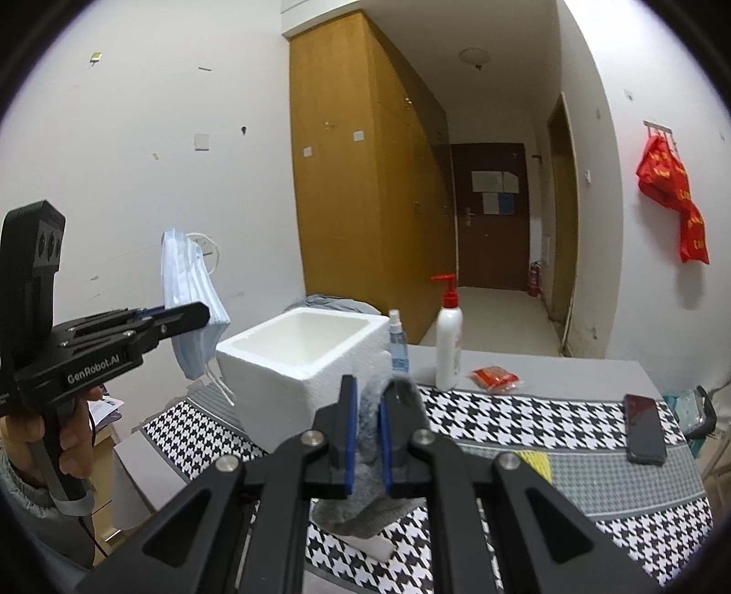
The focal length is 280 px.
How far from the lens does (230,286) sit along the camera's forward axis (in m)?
1.31

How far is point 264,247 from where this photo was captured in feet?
4.89

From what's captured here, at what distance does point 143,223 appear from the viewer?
84.3cm

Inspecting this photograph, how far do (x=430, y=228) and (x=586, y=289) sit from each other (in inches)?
57.63

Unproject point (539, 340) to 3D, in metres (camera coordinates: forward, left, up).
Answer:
(2.104, -1.514, -0.259)

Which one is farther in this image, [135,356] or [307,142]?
[307,142]

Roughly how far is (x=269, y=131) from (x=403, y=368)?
1592 millimetres

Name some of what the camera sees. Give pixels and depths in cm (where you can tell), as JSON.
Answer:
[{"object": "white foam box", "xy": [297, 361]}, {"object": "phone", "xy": [644, 427]}, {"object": "bench", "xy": [594, 485]}, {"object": "red packet", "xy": [496, 379], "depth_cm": 43.5}, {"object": "small blue spray bottle", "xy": [399, 343], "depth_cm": 51.8}, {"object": "pump bottle", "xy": [449, 336], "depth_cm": 43.1}]

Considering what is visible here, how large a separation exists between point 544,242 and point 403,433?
11.860 feet

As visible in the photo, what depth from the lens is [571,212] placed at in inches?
78.47

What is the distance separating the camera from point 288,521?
4.8cm

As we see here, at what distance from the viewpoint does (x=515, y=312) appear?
9.045ft

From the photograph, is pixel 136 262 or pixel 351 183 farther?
pixel 351 183

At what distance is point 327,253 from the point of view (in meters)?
1.70

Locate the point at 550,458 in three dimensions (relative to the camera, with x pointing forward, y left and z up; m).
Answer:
(0.273, -0.245, -0.196)

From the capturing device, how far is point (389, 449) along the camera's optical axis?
77mm

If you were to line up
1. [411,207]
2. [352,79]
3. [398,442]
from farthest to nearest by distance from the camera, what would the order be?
[411,207]
[352,79]
[398,442]

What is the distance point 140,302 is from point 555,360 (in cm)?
139.2
